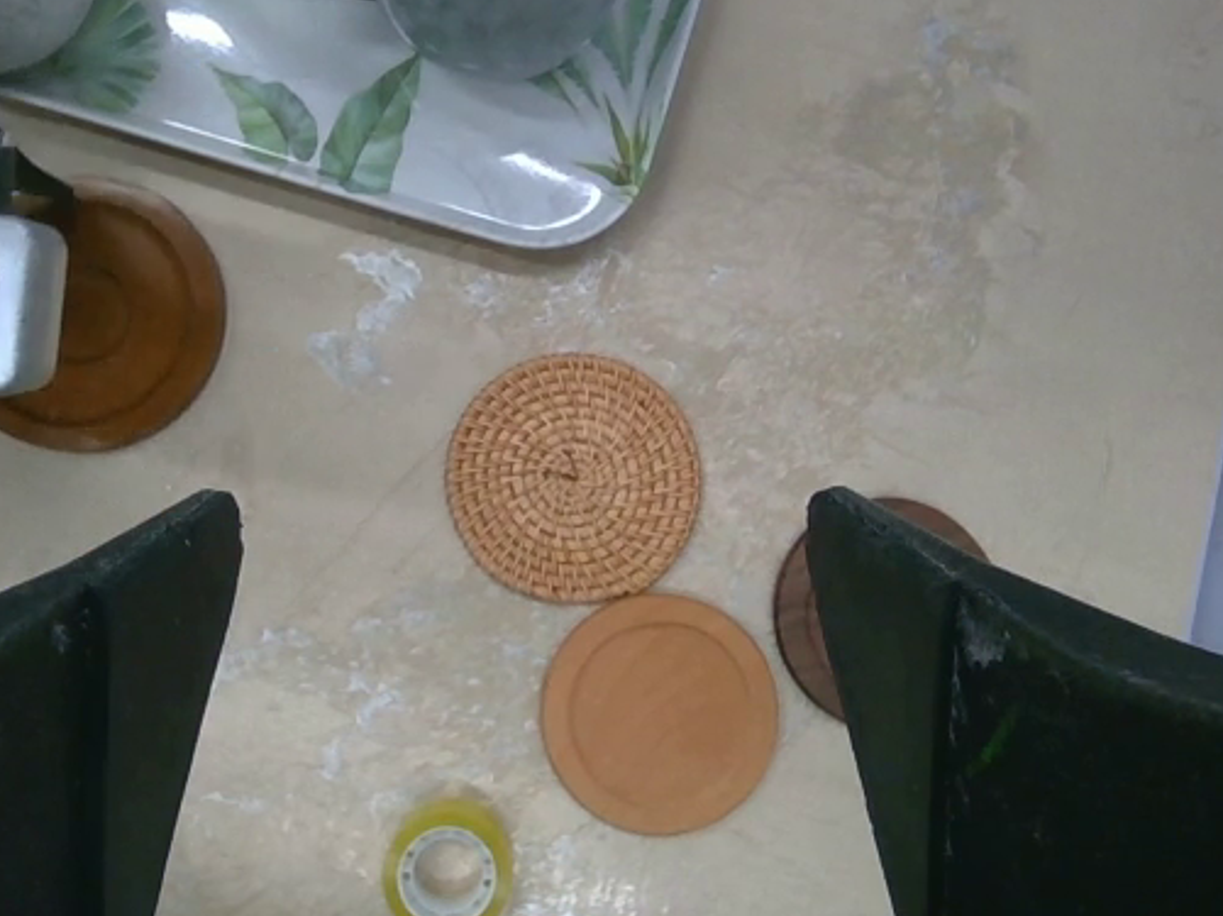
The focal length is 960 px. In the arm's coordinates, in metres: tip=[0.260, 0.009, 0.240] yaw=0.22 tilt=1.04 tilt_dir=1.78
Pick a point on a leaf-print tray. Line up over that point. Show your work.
Leaf-print tray: at (272, 79)
Going straight down, the gripper lands at: (518, 528)
Offset right in the picture ≈ -0.098 m
Offset up in the picture ≈ 0.183 m
Picture right, in the arm's axes = (cos(yaw), sin(yaw)) = (cos(0.22), sin(0.22)) = (0.976, 0.218)
Picture up, in the arm's axes = (-sin(yaw), cos(yaw)) = (-0.218, 0.976)
Move = offset right × picture right + offset up × picture up = -0.098 × (0.976, 0.218) + 0.183 × (-0.218, 0.976) = (-0.136, 0.157) m
Target = tip + move = (0.260, 0.009) + (-0.136, 0.157) = (0.124, 0.166) m
Length of the move = √((-0.136)² + 0.157²) = 0.208 m
Lined up already (within 0.02 m)? 0.208 ≥ 0.02, so no
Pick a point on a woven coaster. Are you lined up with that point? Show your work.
Woven coaster: at (574, 470)
Going straight down, the gripper lands at: (518, 528)
Offset right in the picture ≈ 0.022 m
Offset up in the picture ≈ 0.023 m
Picture right, in the arm's axes = (cos(yaw), sin(yaw)) = (cos(0.22), sin(0.22)) = (0.976, 0.218)
Picture up, in the arm's axes = (-sin(yaw), cos(yaw)) = (-0.218, 0.976)
Move = offset right × picture right + offset up × picture up = 0.022 × (0.976, 0.218) + 0.023 × (-0.218, 0.976) = (0.016, 0.027) m
Target = tip + move = (0.260, 0.009) + (0.016, 0.027) = (0.276, 0.036) m
Length of the move = √(0.016² + 0.027²) = 0.031 m
Lined up (within 0.02 m)? 0.031 ≥ 0.02, so no
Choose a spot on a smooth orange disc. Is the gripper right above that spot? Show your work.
Smooth orange disc: at (662, 702)
Going straight down, the gripper lands at: (518, 528)
Offset right in the picture ≈ 0.055 m
Offset up in the picture ≈ -0.067 m
Picture right, in the arm's axes = (cos(yaw), sin(yaw)) = (cos(0.22), sin(0.22)) = (0.976, 0.218)
Picture up, in the arm's axes = (-sin(yaw), cos(yaw)) = (-0.218, 0.976)
Move = offset right × picture right + offset up × picture up = 0.055 × (0.976, 0.218) + (-0.067) × (-0.218, 0.976) = (0.068, -0.053) m
Target = tip + move = (0.260, 0.009) + (0.068, -0.053) = (0.328, -0.044) m
Length of the move = √(0.068² + (-0.053)²) = 0.086 m
Lined up (within 0.02 m)? 0.086 ≥ 0.02, so no
